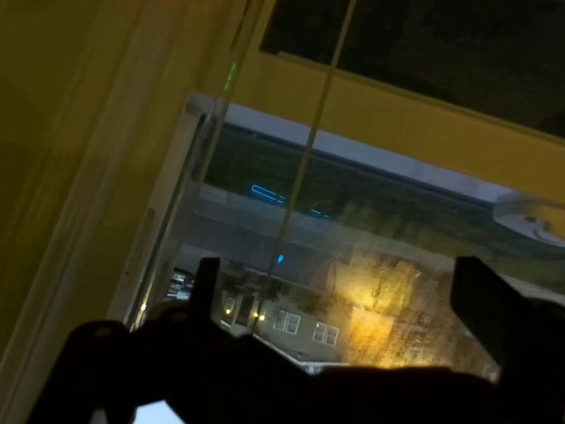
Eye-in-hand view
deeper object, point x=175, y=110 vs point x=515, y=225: Point x=515, y=225.
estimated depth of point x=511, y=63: 29.0 cm.
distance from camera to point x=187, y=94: 24.9 cm.
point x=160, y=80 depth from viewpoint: 23.8 cm.
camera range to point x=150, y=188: 23.9 cm.
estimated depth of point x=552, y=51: 29.2 cm.
